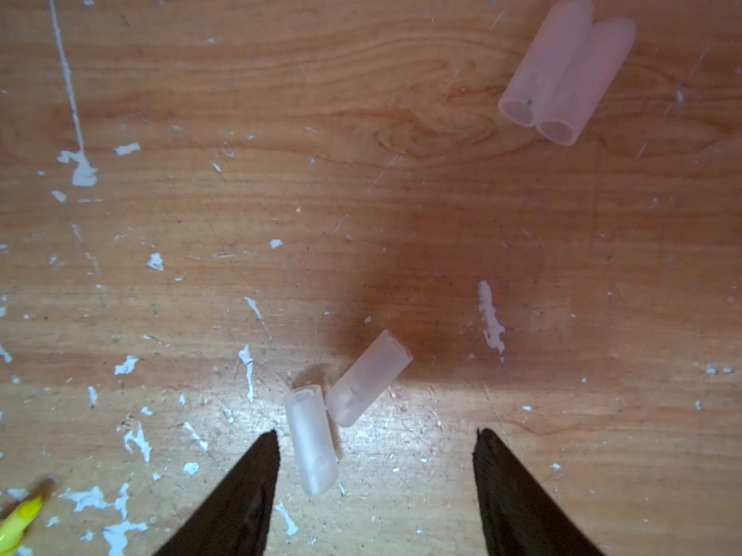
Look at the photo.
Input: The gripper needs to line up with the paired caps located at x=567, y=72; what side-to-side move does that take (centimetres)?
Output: My estimate is 6.9 centimetres right.
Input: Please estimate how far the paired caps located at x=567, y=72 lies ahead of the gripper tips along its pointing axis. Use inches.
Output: 2.6 inches in the pointing direction.
